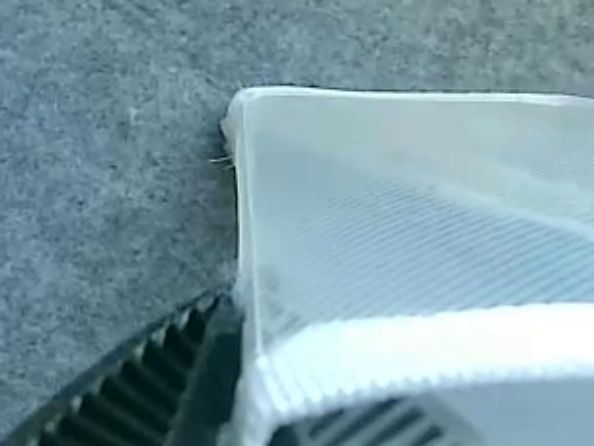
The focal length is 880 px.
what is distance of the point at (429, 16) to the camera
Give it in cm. About 32.0 cm.
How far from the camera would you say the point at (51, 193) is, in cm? About 28.4 cm.
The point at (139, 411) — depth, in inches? About 4.3 in.
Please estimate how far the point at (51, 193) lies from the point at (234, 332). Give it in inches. About 6.8 in.
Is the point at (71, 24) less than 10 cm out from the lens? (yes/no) No.
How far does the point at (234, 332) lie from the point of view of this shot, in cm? About 12.8 cm.
